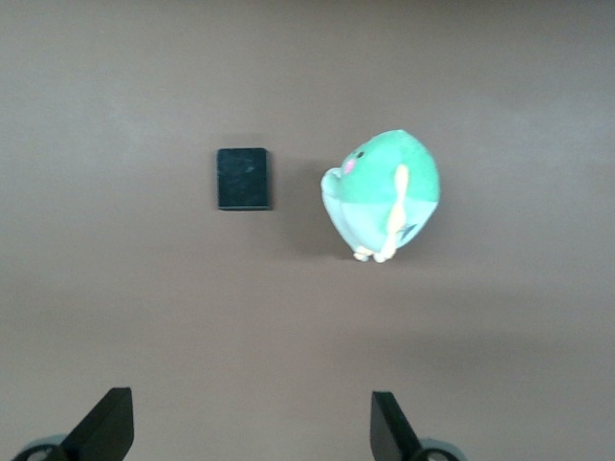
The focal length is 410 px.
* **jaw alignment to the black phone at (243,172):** 0.040 meters to the left, then 0.125 meters up.
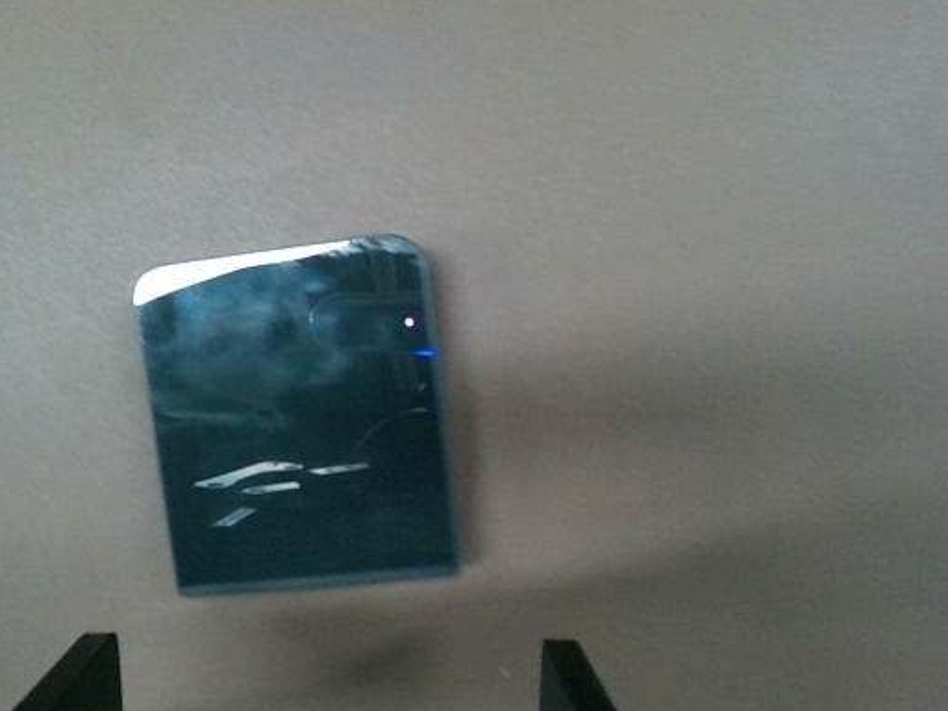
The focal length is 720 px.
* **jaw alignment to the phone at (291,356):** 0.013 meters to the left, then 0.067 meters up.
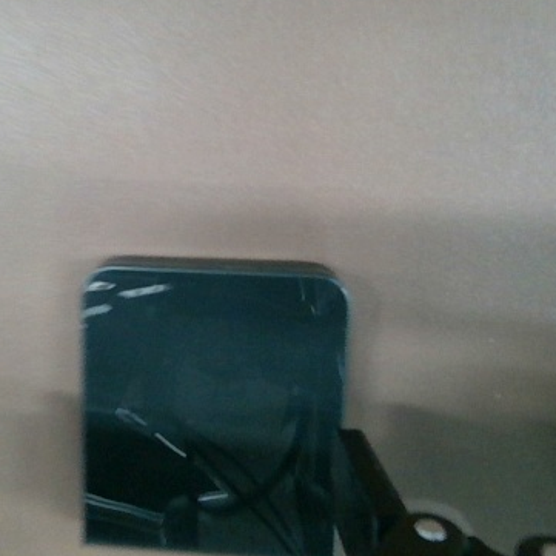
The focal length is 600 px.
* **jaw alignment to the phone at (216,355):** 0.015 meters to the right, then 0.023 meters up.
